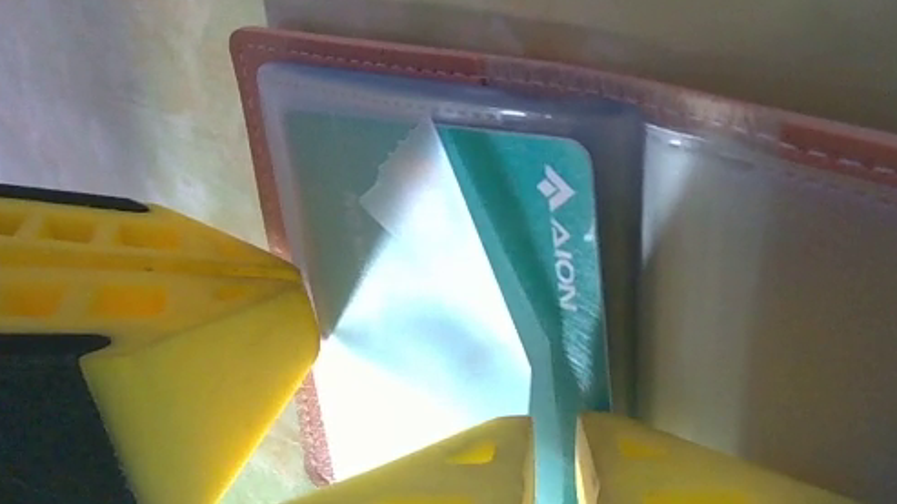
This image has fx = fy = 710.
Measured at the fingertips, my distance to the teal card near (544, 221) is 3.0 centimeters.
